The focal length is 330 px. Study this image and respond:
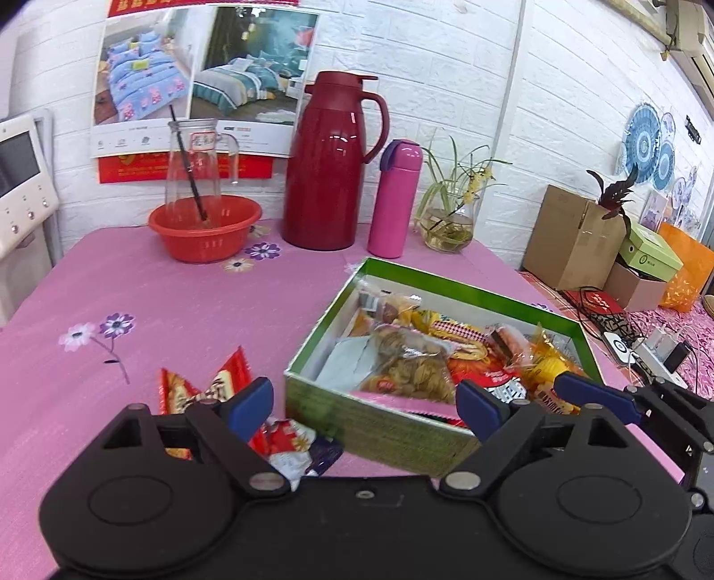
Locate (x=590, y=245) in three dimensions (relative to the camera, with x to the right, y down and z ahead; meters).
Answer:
(0.578, -0.157, 0.702)

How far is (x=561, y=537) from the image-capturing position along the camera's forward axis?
3.9 cm

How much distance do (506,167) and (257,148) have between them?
0.555 metres

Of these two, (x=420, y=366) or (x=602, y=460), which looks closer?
(x=602, y=460)

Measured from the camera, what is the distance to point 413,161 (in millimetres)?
472

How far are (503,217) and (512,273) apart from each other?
23.7 cm

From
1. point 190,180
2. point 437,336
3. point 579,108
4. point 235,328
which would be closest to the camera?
point 437,336

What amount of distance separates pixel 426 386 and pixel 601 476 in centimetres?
16.9

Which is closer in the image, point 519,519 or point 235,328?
point 519,519

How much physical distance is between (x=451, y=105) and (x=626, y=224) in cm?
53.5

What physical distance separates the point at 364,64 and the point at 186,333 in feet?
1.763

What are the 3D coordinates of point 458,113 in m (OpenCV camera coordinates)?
(0.193, -0.401, 0.590)

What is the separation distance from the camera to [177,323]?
33.3 centimetres

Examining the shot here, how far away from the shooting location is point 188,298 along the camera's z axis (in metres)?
0.375

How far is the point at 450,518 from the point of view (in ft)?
0.165

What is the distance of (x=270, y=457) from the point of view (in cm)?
20.8

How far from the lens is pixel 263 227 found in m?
0.568

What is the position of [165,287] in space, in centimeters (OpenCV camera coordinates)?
(-26.4, -2.4, 38.1)

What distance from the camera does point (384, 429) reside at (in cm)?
21.5

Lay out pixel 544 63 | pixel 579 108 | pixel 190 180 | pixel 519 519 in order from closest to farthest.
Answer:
pixel 519 519 < pixel 190 180 < pixel 544 63 < pixel 579 108

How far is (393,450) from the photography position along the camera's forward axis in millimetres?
227

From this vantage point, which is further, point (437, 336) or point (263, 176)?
point (263, 176)

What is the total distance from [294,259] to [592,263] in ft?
2.504
